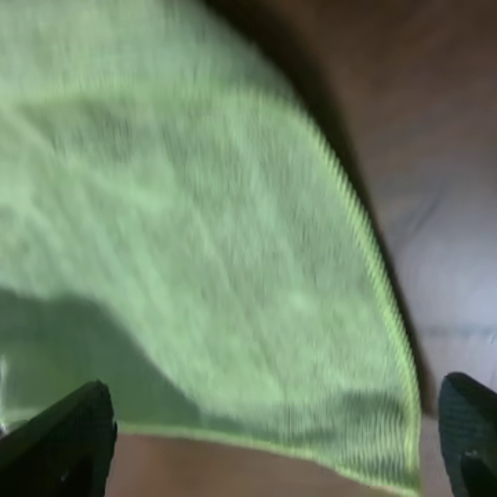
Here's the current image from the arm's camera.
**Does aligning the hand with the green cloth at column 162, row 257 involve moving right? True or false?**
false

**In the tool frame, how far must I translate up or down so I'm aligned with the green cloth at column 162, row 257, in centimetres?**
2.2 centimetres down

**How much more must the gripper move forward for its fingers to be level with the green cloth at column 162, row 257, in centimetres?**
around 12.0 centimetres

